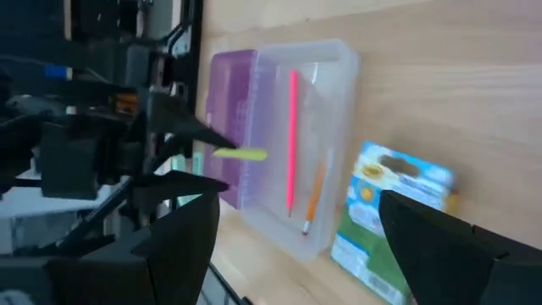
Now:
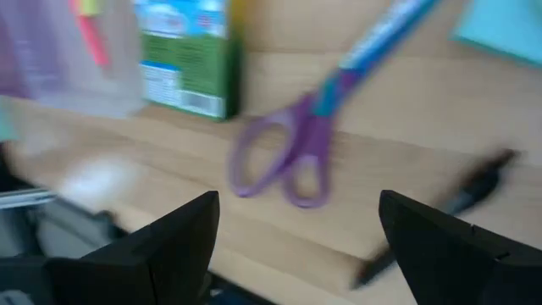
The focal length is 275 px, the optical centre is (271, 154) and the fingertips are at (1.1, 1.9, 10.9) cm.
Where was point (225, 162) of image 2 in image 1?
out of view
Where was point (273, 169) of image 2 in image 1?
out of view
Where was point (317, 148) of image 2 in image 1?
out of view
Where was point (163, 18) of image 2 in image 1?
[369, 216]
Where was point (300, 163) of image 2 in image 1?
out of view
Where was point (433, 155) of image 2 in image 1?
out of view
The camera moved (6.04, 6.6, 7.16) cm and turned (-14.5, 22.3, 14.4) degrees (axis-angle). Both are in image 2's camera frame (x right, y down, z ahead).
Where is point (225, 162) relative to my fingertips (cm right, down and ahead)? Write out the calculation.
Match in image 1: out of view, so can't triangulate
Depth ≈ 22.9 cm
Right of the camera = (x - centre x) · depth / focal length = (225 - 271) · 22.9 / 275 = -3.8 cm
Down from the camera = (y - centre y) · depth / focal length = (162 - 154) · 22.9 / 275 = 0.7 cm
From the fingertips = (right, down, depth) - fingertips = (-3.8, 0.7, 22.9) - (1.1, 1.9, 10.9) = (-4.9, -1.2, 12.0) cm
Between the fingers? no
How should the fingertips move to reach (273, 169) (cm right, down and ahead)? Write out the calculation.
Match in image 1: out of view, so can't triangulate
Depth ≈ 19.7 cm
Right of the camera = (x - centre x) · depth / focal length = (273 - 271) · 19.7 / 275 = 0.1 cm
Down from the camera = (y - centre y) · depth / focal length = (169 - 154) · 19.7 / 275 = 1.1 cm
From the fingertips = (right, down, depth) - fingertips = (0.1, 1.1, 19.7) - (1.1, 1.9, 10.9) = (-1.0, -0.8, 8.8) cm
Between the fingers? no
